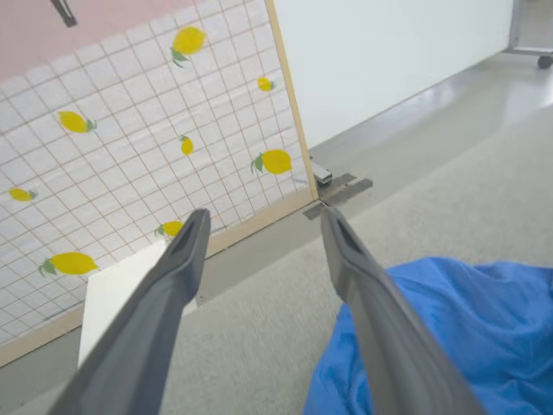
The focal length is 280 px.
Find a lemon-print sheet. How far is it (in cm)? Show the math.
Pixel: (56, 172)
Edges: (21, 69), (110, 264)
Apparent span = sqrt((110 - 21)**2 + (264 - 69)**2) = 214 px
True span ~ 47.6 cm
Depth = focal length * true span / apparent span = 280 * 47.6 / 214 = 62.3 cm
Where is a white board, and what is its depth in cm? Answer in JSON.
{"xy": [374, 49], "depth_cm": 95.6}
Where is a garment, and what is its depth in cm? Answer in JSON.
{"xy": [525, 324], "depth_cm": 15.8}
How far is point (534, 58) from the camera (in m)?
1.222
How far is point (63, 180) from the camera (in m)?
0.607
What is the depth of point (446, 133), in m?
1.002
